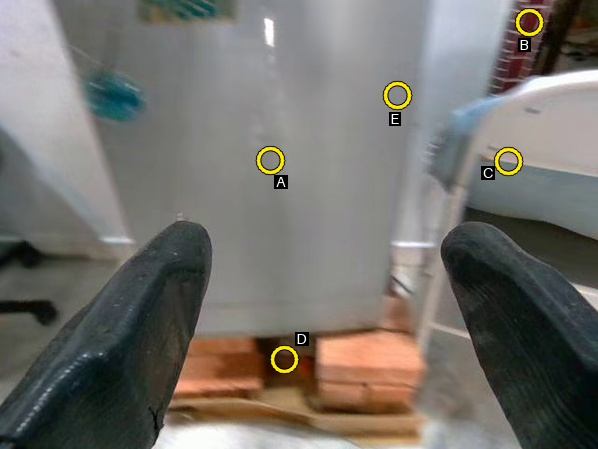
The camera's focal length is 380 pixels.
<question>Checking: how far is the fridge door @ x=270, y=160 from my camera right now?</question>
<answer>0.554 m</answer>
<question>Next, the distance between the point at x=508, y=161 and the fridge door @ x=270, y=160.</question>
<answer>0.374 m</answer>
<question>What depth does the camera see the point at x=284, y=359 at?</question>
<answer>0.949 m</answer>
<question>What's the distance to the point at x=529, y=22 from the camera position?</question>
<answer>0.812 m</answer>
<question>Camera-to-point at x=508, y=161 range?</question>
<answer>0.596 m</answer>
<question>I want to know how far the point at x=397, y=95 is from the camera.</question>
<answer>0.513 m</answer>
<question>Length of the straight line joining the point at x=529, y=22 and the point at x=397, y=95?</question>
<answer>0.532 m</answer>
